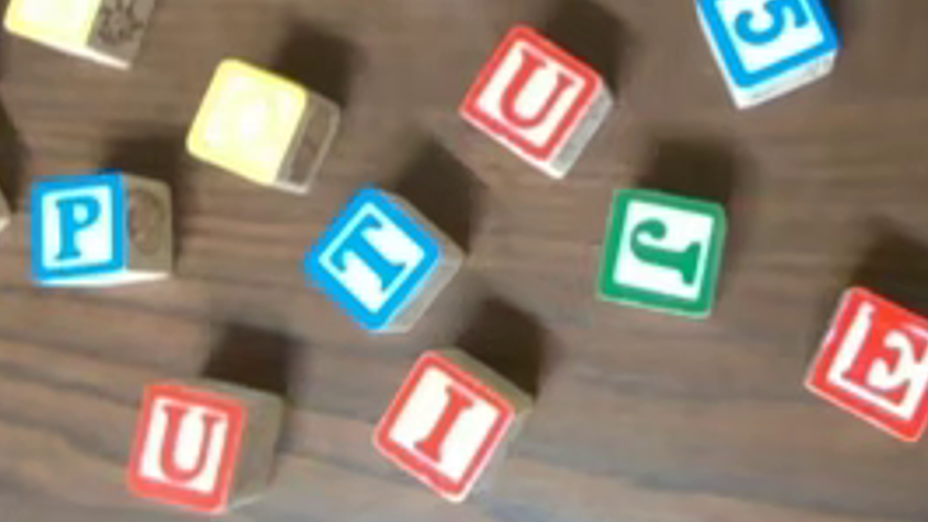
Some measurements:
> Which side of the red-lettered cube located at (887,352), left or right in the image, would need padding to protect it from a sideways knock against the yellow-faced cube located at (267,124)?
Left
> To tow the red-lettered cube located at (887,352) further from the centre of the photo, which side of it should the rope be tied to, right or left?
Right
